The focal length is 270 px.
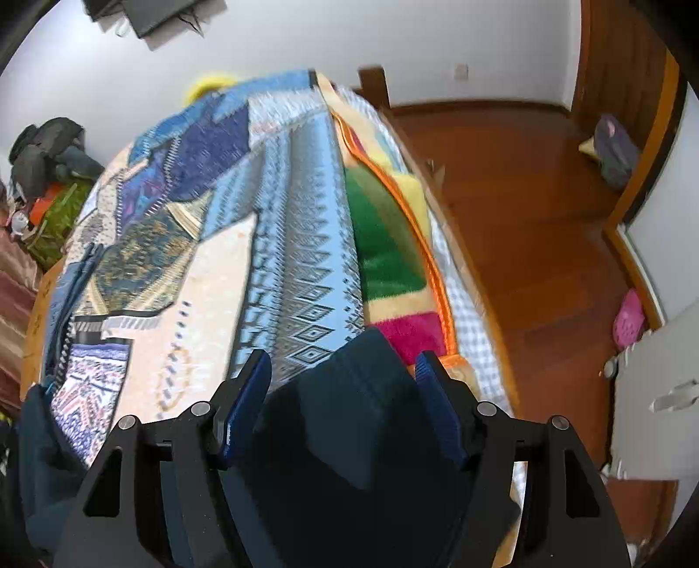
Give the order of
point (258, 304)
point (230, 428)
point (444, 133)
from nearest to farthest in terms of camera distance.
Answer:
1. point (230, 428)
2. point (258, 304)
3. point (444, 133)

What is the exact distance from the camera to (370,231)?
193 mm

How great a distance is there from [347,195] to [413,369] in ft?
0.465

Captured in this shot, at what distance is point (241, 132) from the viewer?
1.150 feet

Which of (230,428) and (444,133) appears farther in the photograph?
(444,133)

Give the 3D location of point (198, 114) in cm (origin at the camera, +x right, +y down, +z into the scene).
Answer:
(-31.8, -38.9, 44.5)

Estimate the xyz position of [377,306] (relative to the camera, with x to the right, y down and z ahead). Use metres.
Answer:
(0.023, 0.011, 0.170)

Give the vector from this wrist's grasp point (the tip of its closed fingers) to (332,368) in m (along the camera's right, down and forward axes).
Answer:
(-0.006, 0.003, 0.004)

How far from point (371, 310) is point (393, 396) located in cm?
6.2

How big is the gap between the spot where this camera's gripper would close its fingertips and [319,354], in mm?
23

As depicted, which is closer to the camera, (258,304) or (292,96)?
(258,304)

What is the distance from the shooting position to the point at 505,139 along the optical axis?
3.243 feet

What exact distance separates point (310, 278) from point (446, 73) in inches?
59.87

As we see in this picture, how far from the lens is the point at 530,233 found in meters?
0.748

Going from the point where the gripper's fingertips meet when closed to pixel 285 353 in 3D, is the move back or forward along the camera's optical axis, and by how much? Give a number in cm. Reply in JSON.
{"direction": "forward", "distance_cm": 2.5}

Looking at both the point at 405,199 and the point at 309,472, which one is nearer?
the point at 309,472

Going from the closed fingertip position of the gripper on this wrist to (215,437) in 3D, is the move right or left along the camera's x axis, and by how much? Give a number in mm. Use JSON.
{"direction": "left", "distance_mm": 37}

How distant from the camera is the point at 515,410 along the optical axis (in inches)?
9.44

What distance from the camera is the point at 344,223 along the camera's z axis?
198 millimetres

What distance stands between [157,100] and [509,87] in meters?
1.968

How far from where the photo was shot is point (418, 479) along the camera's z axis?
0.097m

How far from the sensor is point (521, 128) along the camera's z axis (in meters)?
1.015

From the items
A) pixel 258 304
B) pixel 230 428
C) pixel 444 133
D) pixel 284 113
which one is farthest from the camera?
pixel 444 133

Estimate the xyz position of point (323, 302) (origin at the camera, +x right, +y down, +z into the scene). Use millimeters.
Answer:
(-11, 8, 169)

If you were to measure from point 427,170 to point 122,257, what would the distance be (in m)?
0.546

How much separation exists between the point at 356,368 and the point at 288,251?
0.110 m

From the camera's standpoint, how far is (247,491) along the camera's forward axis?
105 mm
